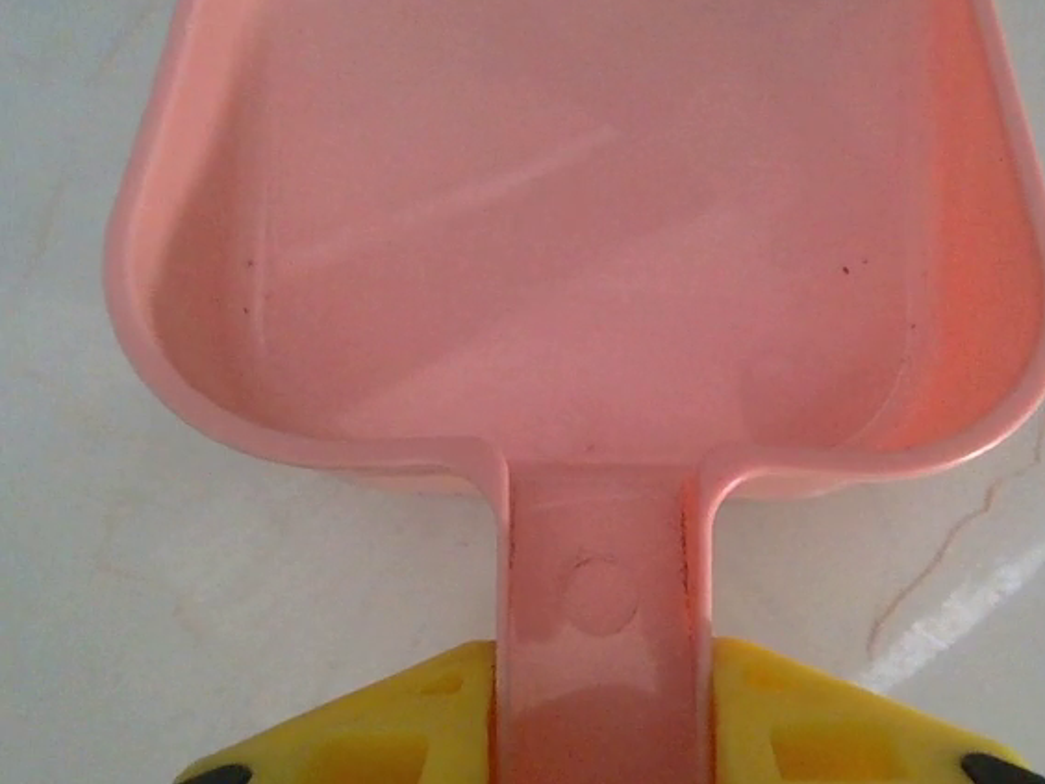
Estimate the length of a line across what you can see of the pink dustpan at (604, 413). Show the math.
True size ~ 11.1 cm
Endpoints: (176, 413), (1031, 413)
Apparent size = 1031 - 176 = 855 px
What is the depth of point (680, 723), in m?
0.08
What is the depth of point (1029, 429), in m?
0.14
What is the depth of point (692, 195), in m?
0.14
